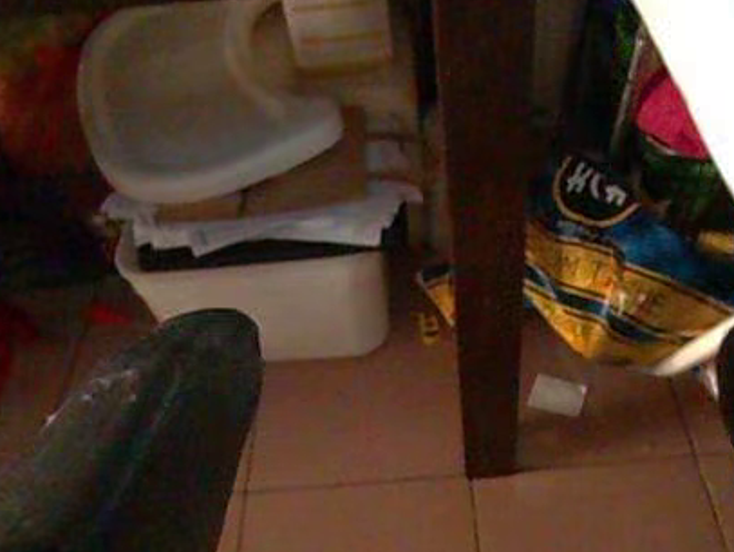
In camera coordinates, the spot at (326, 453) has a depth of 36 in.
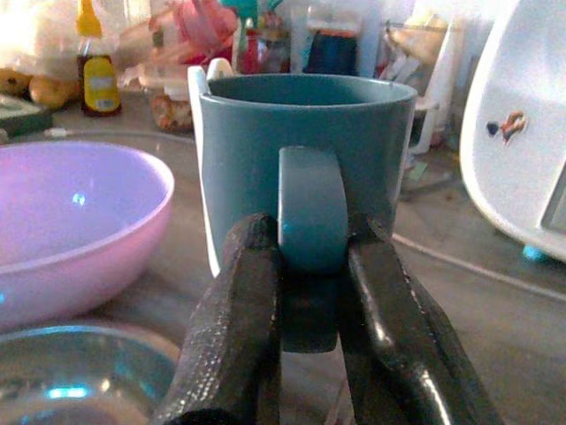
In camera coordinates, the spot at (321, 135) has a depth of 4 in.
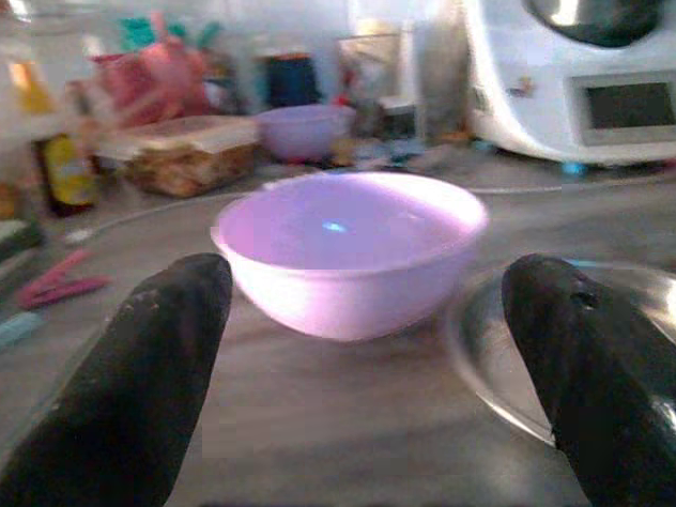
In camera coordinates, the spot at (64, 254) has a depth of 14 in.
